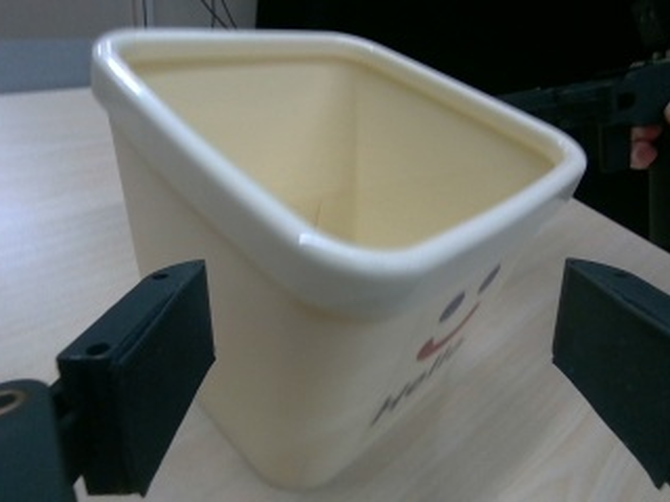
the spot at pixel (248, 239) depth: 12.9 cm
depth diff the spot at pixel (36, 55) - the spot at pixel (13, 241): 181.6 cm
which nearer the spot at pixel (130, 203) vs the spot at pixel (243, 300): the spot at pixel (243, 300)
